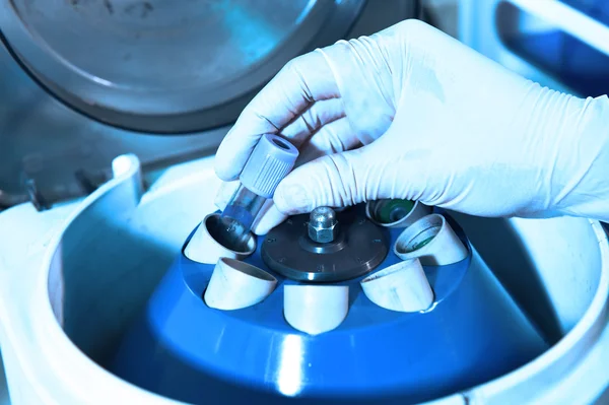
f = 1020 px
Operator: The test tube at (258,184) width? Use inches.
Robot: 0.8 in wide.
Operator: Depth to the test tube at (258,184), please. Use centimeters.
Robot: Looks like 52.7 cm.
